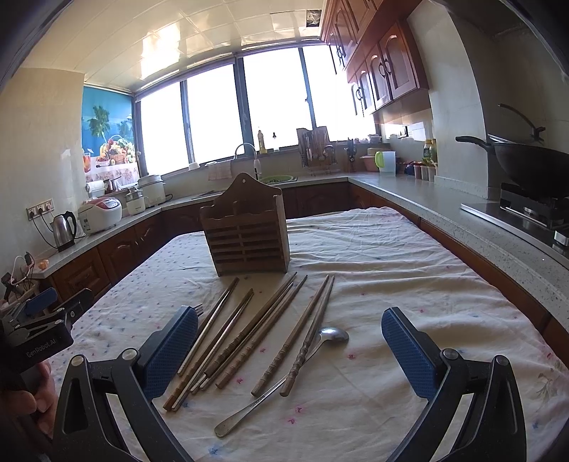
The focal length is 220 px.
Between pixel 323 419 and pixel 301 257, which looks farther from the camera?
pixel 301 257

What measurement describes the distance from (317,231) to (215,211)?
27.4 centimetres

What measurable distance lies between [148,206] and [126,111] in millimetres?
1342

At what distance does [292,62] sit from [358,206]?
1.75 m

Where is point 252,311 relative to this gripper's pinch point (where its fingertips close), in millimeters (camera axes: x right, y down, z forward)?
(-53, 60, 171)

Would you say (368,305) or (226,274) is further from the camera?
(226,274)

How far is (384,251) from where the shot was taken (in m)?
0.41

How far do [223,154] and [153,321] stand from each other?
2.11 meters

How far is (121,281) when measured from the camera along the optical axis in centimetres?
43.9

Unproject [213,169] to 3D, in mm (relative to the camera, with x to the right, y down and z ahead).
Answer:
(-719, -708, 1914)

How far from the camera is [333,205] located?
144.4cm

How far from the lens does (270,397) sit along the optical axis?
16.7 centimetres

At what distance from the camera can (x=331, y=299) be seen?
304 millimetres

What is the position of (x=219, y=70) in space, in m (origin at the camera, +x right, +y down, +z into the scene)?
(-0.746, -1.864, 1.720)

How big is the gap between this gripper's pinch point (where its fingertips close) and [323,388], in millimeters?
109

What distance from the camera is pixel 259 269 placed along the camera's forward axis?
15.97 inches

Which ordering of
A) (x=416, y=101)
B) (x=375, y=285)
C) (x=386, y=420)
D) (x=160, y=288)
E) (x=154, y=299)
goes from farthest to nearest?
(x=416, y=101) > (x=160, y=288) > (x=154, y=299) > (x=375, y=285) > (x=386, y=420)

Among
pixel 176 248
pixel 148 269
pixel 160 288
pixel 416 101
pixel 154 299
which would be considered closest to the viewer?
pixel 154 299

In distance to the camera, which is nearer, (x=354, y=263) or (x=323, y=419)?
(x=323, y=419)

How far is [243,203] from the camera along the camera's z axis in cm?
38.9

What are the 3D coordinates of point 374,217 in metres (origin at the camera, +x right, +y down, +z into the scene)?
(0.258, -0.080, 0.623)

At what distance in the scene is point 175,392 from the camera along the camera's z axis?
0.546 feet

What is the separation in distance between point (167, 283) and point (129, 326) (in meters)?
0.14

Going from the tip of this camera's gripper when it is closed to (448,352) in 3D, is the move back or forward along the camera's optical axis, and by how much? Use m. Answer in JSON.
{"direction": "back", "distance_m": 0.071}

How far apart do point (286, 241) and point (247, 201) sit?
0.11m

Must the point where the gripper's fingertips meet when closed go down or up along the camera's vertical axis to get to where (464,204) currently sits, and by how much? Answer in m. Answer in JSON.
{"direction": "up", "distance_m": 0.137}

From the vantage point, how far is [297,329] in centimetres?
24.9
